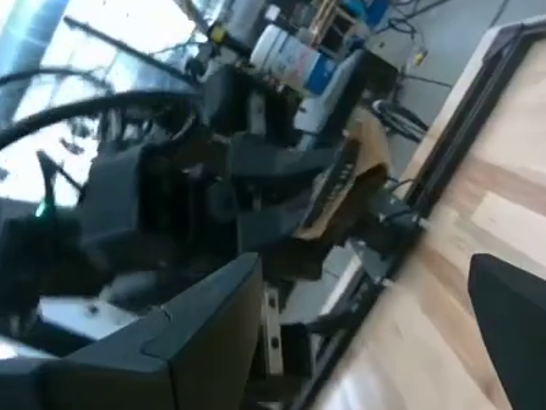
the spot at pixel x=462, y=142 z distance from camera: 63 centimeters
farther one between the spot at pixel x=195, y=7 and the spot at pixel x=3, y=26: The spot at pixel x=195, y=7
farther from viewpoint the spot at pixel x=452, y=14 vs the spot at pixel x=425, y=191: The spot at pixel x=452, y=14
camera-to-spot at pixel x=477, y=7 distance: 322 centimeters
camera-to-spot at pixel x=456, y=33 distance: 334 centimeters
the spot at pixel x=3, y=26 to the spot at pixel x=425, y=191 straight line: 410 centimeters
